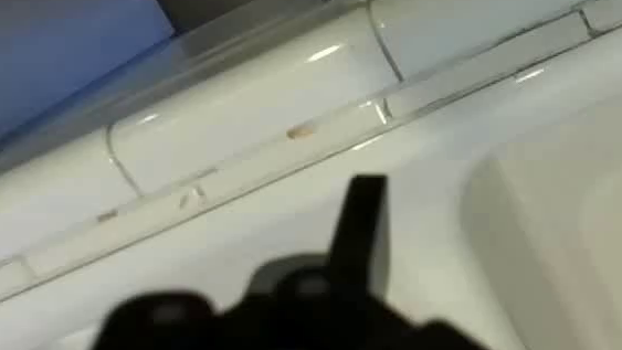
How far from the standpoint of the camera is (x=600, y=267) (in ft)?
2.112

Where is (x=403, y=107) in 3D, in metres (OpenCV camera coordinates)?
(0.045, -0.033, 0.394)

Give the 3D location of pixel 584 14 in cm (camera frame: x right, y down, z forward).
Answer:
(12.5, -7.4, 35.5)

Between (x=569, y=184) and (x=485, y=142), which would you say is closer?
(x=485, y=142)

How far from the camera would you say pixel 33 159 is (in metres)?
0.455

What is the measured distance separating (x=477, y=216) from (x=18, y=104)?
439mm

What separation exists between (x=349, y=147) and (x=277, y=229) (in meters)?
0.060

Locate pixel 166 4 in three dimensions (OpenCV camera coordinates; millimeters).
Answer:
(-200, -241, 1184)

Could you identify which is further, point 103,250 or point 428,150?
point 103,250

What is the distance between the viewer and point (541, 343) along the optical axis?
0.599 m

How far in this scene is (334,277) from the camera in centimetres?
12.2

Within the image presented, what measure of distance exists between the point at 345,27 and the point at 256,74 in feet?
0.163

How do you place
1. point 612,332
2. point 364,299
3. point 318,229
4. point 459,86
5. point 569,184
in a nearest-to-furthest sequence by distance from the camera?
point 364,299 < point 459,86 < point 318,229 < point 569,184 < point 612,332

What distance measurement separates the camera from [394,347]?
96mm

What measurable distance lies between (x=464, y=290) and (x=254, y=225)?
126 millimetres

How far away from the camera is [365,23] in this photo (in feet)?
1.242

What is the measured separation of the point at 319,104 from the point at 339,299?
290 millimetres

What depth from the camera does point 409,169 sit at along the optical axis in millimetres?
405

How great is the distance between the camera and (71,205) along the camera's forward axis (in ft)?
1.476

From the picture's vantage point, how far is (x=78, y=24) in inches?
35.08

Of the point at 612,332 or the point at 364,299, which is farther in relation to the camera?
the point at 612,332

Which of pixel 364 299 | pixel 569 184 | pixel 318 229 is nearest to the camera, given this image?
pixel 364 299
